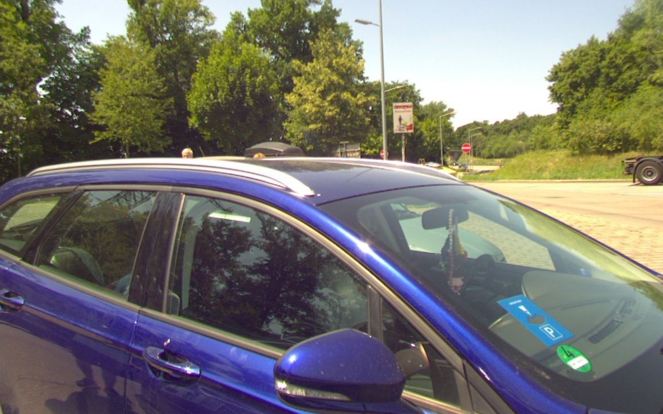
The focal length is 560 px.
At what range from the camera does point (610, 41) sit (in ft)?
163

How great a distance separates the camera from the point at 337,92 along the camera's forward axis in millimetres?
23816

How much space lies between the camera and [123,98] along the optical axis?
103 ft

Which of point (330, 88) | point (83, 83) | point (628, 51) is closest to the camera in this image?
point (330, 88)

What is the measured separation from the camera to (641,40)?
4760cm

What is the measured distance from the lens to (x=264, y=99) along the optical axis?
115ft

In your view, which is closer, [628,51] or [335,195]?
[335,195]

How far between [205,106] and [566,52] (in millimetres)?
34573

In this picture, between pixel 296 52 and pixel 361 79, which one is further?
pixel 296 52

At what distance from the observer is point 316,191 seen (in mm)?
2596

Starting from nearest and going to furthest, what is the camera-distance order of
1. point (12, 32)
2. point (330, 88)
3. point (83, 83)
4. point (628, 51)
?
point (330, 88), point (12, 32), point (83, 83), point (628, 51)

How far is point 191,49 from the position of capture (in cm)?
4912

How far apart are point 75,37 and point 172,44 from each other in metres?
7.80

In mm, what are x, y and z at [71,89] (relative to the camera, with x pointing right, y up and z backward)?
(-19661, 8614, -40593)

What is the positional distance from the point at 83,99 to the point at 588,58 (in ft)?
131

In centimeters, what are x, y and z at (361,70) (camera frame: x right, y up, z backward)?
(126, 571, -2380)

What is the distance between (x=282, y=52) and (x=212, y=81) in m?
38.5

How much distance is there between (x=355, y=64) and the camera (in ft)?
80.8

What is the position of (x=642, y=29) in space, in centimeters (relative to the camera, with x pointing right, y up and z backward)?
(2627, 1464, -4796)

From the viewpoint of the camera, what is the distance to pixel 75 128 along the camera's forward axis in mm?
38197

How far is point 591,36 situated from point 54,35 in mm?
42763

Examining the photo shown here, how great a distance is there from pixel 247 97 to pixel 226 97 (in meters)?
1.34

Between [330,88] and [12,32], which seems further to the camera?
[12,32]
